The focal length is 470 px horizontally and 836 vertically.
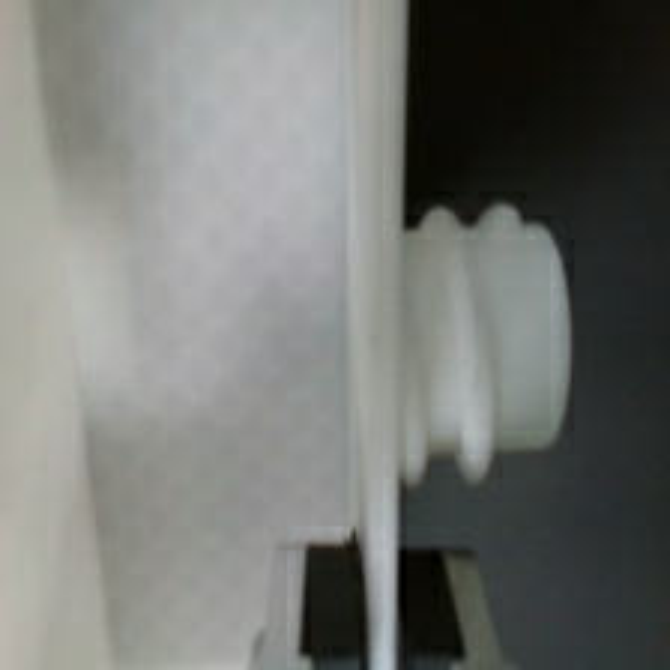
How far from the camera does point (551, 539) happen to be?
13.3 centimetres

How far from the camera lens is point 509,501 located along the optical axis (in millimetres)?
130

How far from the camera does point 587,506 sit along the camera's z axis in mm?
132

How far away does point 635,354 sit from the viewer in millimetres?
123

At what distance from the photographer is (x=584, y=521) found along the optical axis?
5.22 inches

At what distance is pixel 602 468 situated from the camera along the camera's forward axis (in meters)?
0.13

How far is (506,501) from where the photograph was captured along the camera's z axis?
0.13 m
